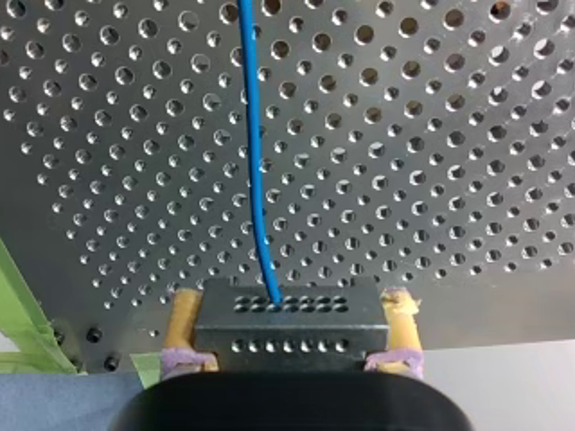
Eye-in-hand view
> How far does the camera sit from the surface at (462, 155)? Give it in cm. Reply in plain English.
The z-distance from the camera to the surface at (462, 155) is 28.7 centimetres.
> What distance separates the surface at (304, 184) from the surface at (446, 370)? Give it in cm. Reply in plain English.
The Euclidean distance from the surface at (304, 184) to the surface at (446, 370) measures 18.3 centimetres.
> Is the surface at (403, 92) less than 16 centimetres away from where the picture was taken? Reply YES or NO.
NO
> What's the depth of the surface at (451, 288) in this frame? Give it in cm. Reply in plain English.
The z-distance from the camera to the surface at (451, 288) is 34.0 centimetres.
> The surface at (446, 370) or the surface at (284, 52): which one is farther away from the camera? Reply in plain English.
Between the surface at (446, 370) and the surface at (284, 52), the one lying at greater depth is the surface at (446, 370).
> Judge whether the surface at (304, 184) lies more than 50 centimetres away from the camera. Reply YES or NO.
NO
